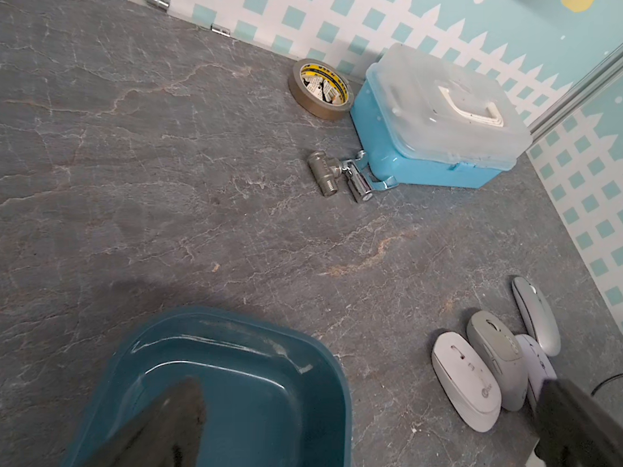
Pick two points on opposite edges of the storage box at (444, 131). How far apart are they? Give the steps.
Real size ~ 27.0 cm
Endpoints: (356, 99), (517, 158)
Size in pixels = sqrt((517 - 356)**2 + (158 - 99)**2) = 171 px
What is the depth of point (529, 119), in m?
0.948
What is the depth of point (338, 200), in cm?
48.6
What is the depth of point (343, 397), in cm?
28.6
